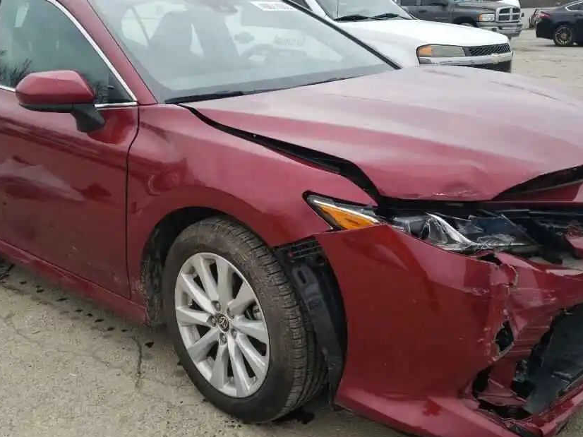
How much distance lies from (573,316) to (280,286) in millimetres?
999

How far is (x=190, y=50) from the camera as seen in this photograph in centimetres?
322

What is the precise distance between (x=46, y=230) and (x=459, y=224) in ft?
6.34

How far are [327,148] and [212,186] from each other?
1.41 feet

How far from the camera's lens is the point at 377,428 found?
2.74 meters

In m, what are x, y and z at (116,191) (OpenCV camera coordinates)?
(-0.69, -0.11, 2.91)

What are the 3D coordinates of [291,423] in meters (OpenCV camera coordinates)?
(0.00, 0.76, 2.77)

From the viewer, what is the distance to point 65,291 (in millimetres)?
3897

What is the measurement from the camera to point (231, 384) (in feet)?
9.12

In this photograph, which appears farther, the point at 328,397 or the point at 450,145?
the point at 328,397

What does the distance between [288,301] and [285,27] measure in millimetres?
1785

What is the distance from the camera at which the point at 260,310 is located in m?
2.55

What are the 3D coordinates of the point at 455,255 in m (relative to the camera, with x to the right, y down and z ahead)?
(0.47, 0.11, 2.15)

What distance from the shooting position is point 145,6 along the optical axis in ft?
11.0

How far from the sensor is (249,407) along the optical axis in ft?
8.81

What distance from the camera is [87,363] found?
3.22 meters

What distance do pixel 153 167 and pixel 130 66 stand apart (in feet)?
1.62

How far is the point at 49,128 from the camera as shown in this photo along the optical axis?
124 inches

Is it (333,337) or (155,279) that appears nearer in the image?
(333,337)

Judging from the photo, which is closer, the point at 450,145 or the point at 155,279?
the point at 450,145

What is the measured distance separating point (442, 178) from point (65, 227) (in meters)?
1.74
